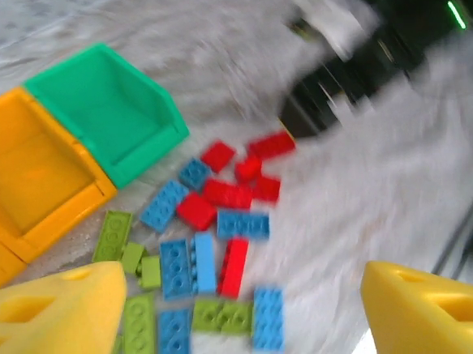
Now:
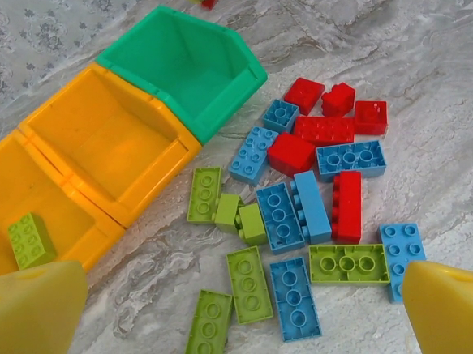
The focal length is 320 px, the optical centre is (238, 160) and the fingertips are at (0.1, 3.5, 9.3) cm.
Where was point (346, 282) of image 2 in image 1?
[220, 332]
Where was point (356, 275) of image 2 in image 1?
[229, 326]
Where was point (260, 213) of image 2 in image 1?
[159, 264]
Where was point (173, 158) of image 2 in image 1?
[87, 201]
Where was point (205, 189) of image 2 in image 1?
[114, 233]
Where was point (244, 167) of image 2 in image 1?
[153, 217]
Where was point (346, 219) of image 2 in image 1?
[230, 280]
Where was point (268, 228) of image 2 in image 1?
[164, 278]
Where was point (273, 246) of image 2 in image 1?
[165, 295]
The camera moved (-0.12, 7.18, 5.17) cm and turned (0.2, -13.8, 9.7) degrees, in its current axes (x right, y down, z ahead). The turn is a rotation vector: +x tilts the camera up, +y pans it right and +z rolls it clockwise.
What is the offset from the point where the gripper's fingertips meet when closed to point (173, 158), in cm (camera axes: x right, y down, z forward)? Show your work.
Same point in image 1: (87, 201)
Lens distortion: small
Without the rotation = (87, 201) rotated by (-0.2, 13.8, -9.7) degrees = (181, 216)
Parallax in y = 216 − 158 = 58 px
Pixels from centre = 216 − 160 = 56 px
Depth = (focal length × move down − pixels from centre × move ahead) ÷ parallax = (320 × 7.18 − 56 × 5.17) ÷ 58 = (2297.6 − 289.52) ÷ 58 = 2008.08 ÷ 58 = 34.6 cm
Right of the camera = (x − centre x) × depth ÷ focal length = (173 − 238) × 34.6 ÷ 320 = -7.0 cm
Down from the camera = (y − centre y) × depth ÷ focal length = (158 − 160) × 34.6 ÷ 320 = -0.2 cm
From the fingertips = (right, down, depth) − fingertips = (-7.0, -0.2, 34.6) − (0.1, 3.5, 9.3) = (-7.1, -3.7, 25.3) cm
Between the fingers? no
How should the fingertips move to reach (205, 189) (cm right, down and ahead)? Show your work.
Same point in image 1: (114, 233)
Lens distortion: small
Without the rotation = (114, 233) rotated by (-0.2, 13.8, -9.7) degrees = (209, 243)
Parallax in y = 243 − 189 = 54 px
Pixels from centre = 243 − 160 = 83 px
Depth = (focal length × move down − pixels from centre × move ahead) ÷ parallax = (320 × 7.18 − 83 × 5.17) ÷ 54 = (2297.6 − 429.11) ÷ 54 = 1868.49 ÷ 54 = 34.6 cm
Right of the camera = (x − centre x) × depth ÷ focal length = (205 − 238) × 34.6 ÷ 320 = -3.6 cm
Down from the camera = (y − centre y) × depth ÷ focal length = (189 − 160) × 34.6 ÷ 320 = 3.1 cm
From the fingertips = (right, down, depth) − fingertips = (-3.6, 3.1, 34.6) − (0.1, 3.5, 9.3) = (-3.7, -0.4, 25.3) cm
Between the fingers? no
